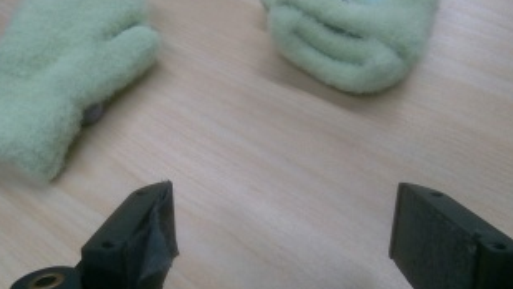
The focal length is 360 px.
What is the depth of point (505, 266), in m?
0.065
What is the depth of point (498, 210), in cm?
13.2
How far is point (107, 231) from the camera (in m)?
0.071
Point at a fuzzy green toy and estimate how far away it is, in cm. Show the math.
Pixel: (349, 27)
Edge pixels: (273, 37), (427, 37)
Apparent size = 427 - 273 = 154 px
Actual size ≈ 6.6 cm
Depth = focal length * actual size / apparent size = 360 * 6.6 / 154 = 15.4 cm
